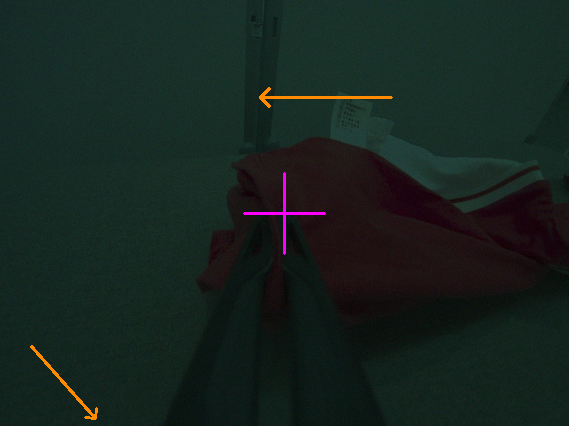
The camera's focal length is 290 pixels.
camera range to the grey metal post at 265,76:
606 millimeters.
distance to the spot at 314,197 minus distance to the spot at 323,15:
-427 millimeters.
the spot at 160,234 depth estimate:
233 millimeters.
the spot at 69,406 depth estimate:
135 millimeters.
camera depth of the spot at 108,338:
163 millimeters.
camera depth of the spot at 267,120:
673 millimeters.
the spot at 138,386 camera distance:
147 millimeters.
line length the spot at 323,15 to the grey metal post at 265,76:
167 millimeters.
